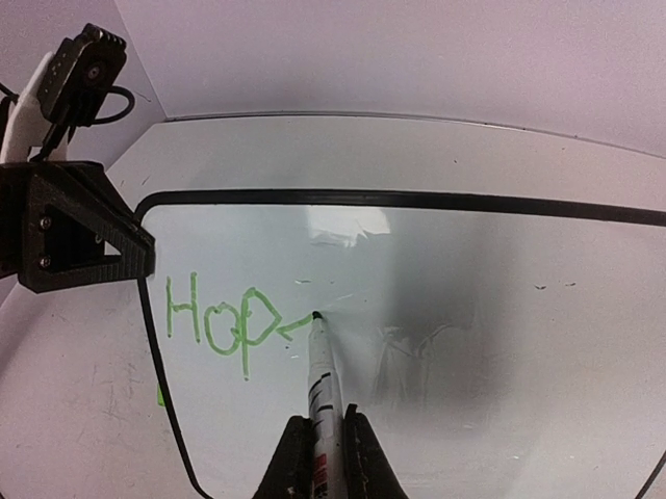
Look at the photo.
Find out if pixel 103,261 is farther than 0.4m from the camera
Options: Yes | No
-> No
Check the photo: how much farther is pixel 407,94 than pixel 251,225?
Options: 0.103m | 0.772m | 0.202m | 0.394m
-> 0.394m
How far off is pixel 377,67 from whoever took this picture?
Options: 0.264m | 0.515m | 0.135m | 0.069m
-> 0.515m
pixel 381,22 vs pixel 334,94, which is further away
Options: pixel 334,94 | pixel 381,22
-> pixel 334,94
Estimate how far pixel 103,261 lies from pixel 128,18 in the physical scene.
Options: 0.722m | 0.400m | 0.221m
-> 0.722m
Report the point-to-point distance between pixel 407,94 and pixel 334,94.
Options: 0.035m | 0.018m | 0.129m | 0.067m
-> 0.129m
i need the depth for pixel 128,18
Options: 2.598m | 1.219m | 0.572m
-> 0.572m
